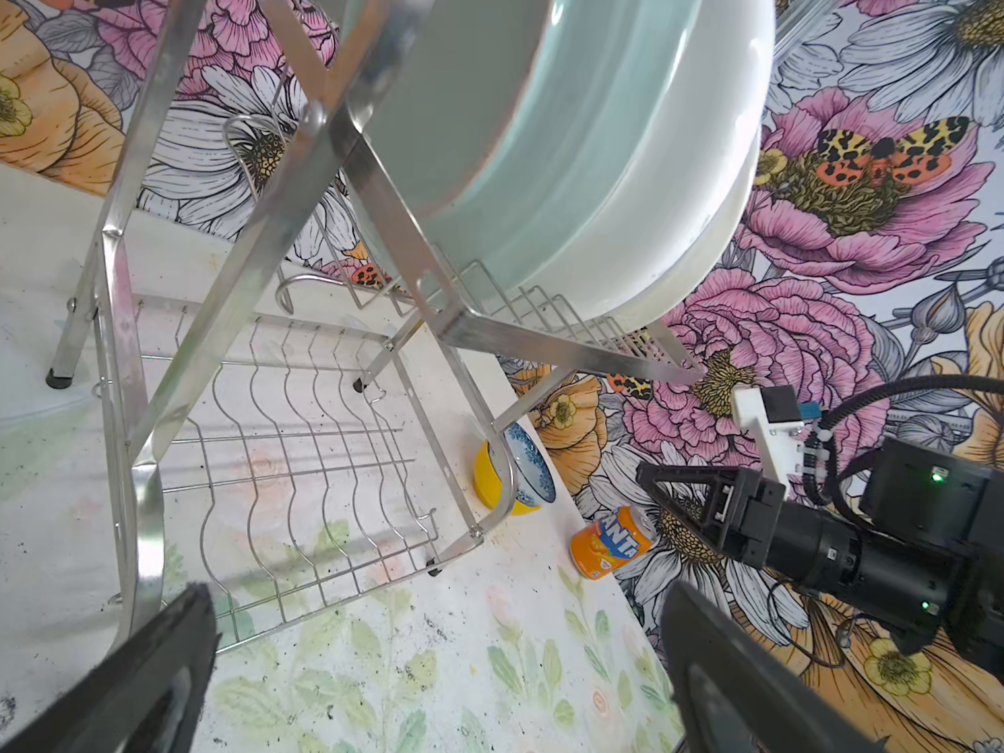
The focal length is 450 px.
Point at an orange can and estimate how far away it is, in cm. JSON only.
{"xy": [613, 542], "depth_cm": 63.9}
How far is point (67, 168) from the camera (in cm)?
50.3
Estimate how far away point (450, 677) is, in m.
0.43
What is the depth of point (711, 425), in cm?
74.1
